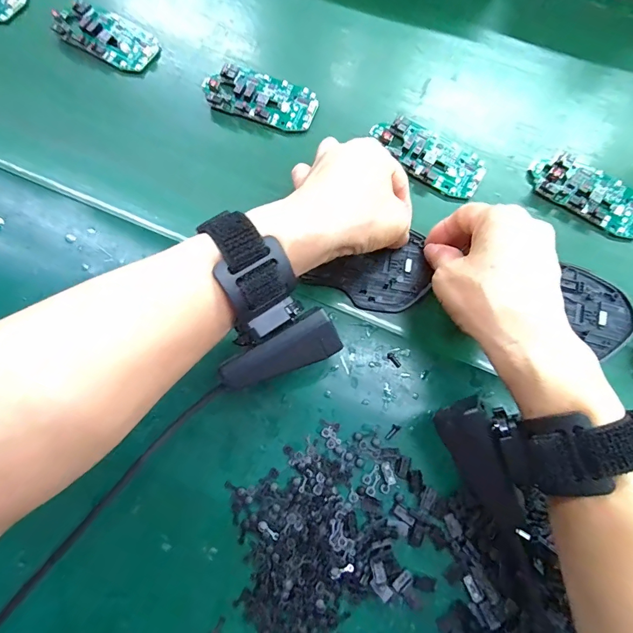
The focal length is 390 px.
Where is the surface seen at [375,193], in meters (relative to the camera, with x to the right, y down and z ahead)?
(0.034, -0.072, 0.228)

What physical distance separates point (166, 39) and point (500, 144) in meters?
0.308

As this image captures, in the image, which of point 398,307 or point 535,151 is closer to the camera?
point 398,307

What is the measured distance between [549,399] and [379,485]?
12.3 centimetres

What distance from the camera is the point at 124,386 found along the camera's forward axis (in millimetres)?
170

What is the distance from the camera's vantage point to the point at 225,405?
27.1 cm

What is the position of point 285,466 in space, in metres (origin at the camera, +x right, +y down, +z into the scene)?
(-0.021, 0.100, 0.260)

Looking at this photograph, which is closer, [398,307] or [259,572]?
[259,572]

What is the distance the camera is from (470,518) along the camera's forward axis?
248 mm

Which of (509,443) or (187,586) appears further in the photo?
(187,586)

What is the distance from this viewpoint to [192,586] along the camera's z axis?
9.70 inches

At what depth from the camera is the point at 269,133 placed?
331 millimetres

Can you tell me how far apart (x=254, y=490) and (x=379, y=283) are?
6.68 inches

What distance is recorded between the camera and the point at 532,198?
325 mm

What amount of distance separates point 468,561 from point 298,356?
0.552 feet

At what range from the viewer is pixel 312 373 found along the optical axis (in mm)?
275

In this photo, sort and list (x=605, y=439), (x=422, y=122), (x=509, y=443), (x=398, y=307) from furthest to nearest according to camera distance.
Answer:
(x=422, y=122) → (x=398, y=307) → (x=509, y=443) → (x=605, y=439)

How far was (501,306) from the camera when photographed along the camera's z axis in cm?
20.3

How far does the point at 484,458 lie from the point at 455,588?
9.3 centimetres

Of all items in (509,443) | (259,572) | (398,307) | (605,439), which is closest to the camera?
(605,439)

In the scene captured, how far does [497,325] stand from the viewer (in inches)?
7.95

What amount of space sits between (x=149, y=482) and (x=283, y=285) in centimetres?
16.7

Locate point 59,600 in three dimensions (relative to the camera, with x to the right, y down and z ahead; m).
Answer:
(-0.161, 0.179, 0.245)
